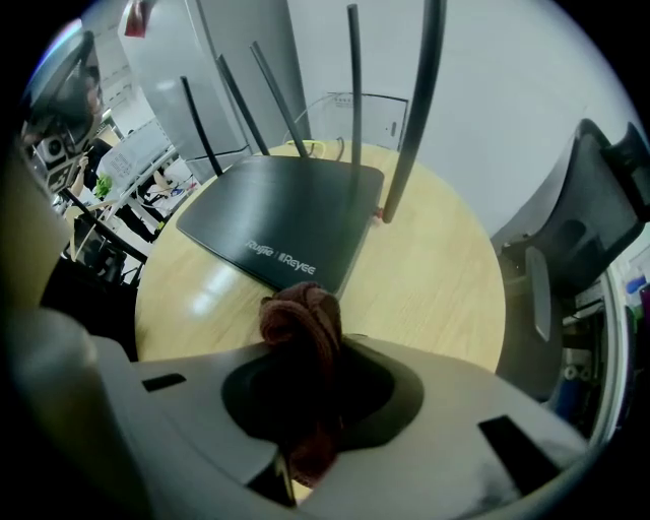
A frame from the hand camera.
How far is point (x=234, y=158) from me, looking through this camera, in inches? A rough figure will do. 19in
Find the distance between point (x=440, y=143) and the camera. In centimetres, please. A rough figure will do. 36cm
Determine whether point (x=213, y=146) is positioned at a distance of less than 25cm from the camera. No
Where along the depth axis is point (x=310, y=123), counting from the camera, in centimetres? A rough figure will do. 55cm
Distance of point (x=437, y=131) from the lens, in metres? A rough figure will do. 0.33m
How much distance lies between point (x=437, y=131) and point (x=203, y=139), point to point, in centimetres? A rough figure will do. 60cm
